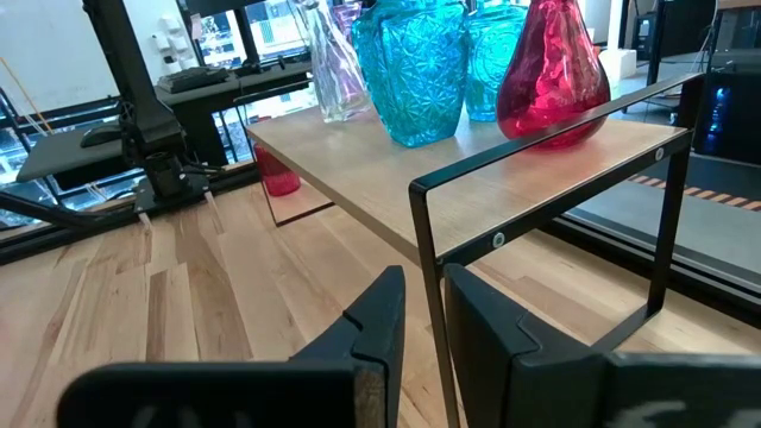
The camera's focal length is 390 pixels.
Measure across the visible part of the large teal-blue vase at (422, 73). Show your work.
Physical size: about 7.5 cm
Edge pixels: (363, 73), (465, 73)
Apparent size = 465 - 363 = 102 px
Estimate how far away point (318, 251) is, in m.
0.475
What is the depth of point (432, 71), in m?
0.266
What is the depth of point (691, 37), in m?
3.232
